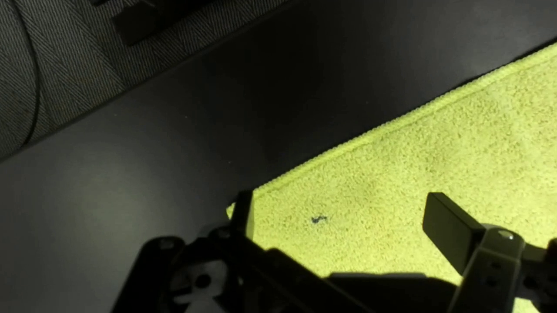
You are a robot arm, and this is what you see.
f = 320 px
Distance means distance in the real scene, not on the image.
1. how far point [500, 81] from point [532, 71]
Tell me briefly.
My estimate is 1.7 cm.
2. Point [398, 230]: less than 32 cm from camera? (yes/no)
Yes.
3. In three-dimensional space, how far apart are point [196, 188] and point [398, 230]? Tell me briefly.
Around 12.4 cm.
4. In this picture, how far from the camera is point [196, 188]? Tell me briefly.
Somewhere near 18.4 cm.
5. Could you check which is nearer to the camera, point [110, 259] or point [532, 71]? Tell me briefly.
Looks like point [532, 71].
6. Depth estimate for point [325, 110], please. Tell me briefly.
Roughly 17.4 cm from the viewpoint.
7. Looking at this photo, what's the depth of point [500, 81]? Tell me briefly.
Somewhere near 17.0 cm.
